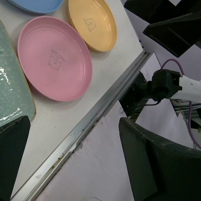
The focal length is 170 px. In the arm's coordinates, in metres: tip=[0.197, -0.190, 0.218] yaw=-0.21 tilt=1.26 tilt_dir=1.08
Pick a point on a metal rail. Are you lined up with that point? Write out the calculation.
Metal rail: at (86, 121)
Spot straight below the gripper: (4, 133)
Gap right in the picture ≈ 0.204 m
Gap up in the picture ≈ 0.042 m
Picture right, in the arm's axes = (cos(yaw), sin(yaw)) = (cos(-0.21), sin(-0.21)) = (0.978, -0.208)
Picture up, in the arm's axes = (-sin(yaw), cos(yaw)) = (0.208, 0.978)
Move = gap right × picture right + gap up × picture up = 0.204 × (0.978, -0.208) + 0.042 × (0.208, 0.978) = (0.208, -0.001) m
Target = tip + move = (0.197, -0.190) + (0.208, -0.001) = (0.405, -0.191) m
Length of the move = √(0.208² + (-0.001)²) = 0.208 m
Lined up (within 0.02 m)? 0.208 ≥ 0.02, so no
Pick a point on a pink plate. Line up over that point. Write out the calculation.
Pink plate: at (55, 58)
Spot straight below the gripper: (4, 133)
Gap right in the picture ≈ 0.093 m
Gap up in the picture ≈ 0.182 m
Picture right, in the arm's axes = (cos(yaw), sin(yaw)) = (cos(-0.21), sin(-0.21)) = (0.978, -0.208)
Picture up, in the arm's axes = (-sin(yaw), cos(yaw)) = (0.208, 0.978)
Move = gap right × picture right + gap up × picture up = 0.093 × (0.978, -0.208) + 0.182 × (0.208, 0.978) = (0.129, 0.159) m
Target = tip + move = (0.197, -0.190) + (0.129, 0.159) = (0.326, -0.031) m
Length of the move = √(0.129² + 0.159²) = 0.205 m
Lined up before moving (within 0.02 m)? 0.205 ≥ 0.02, so no
